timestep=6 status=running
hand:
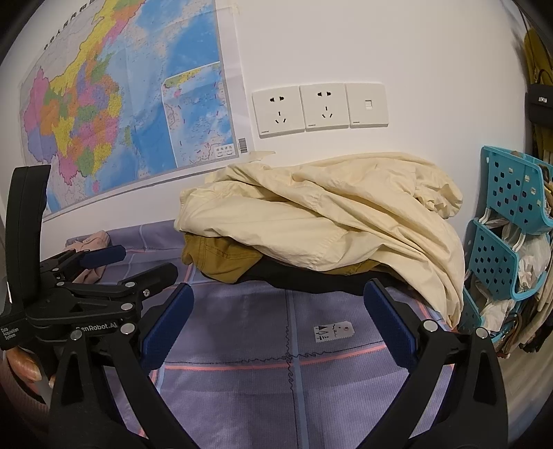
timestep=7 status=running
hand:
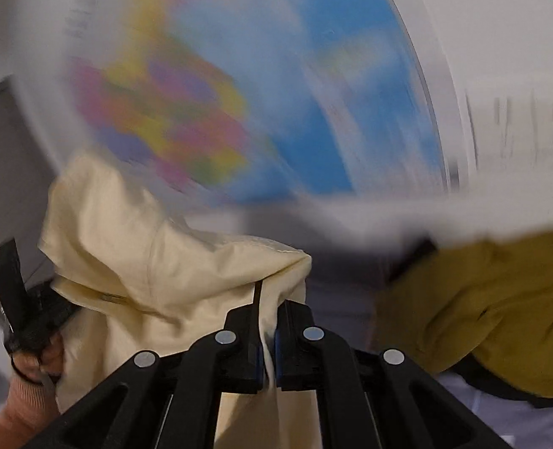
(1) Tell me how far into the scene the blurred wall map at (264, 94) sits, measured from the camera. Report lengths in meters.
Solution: 0.312
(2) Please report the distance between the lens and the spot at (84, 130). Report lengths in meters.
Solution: 0.673
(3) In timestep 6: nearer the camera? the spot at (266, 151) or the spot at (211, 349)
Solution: spot at (211, 349)
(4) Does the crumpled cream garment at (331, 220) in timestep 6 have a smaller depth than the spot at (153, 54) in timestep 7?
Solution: yes
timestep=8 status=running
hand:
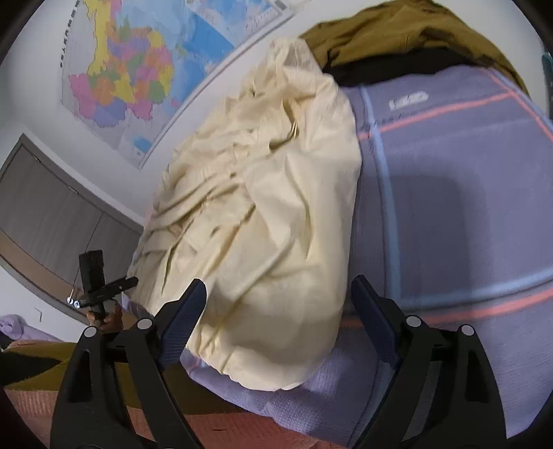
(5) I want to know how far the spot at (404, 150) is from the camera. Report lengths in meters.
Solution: 0.140
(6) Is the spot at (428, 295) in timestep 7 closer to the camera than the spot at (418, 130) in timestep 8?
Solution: no
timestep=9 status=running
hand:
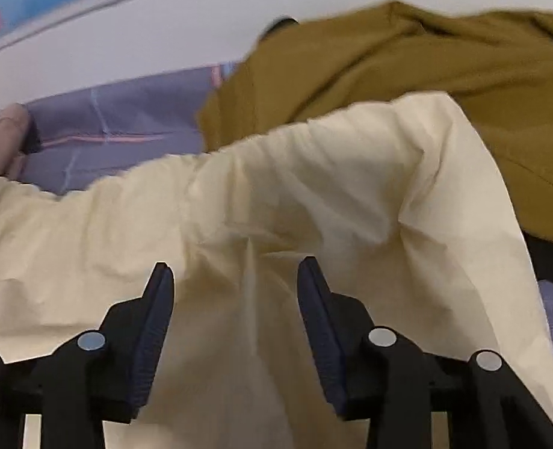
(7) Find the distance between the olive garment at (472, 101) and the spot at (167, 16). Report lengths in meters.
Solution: 0.290
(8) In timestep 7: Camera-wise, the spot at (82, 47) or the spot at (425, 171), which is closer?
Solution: spot at (425, 171)
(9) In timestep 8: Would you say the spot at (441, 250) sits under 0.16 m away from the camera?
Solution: yes
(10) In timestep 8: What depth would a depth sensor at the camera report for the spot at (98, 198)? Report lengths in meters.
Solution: 1.232
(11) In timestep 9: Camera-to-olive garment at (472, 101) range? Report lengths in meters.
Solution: 0.192
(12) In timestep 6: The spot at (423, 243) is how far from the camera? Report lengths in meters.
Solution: 0.224
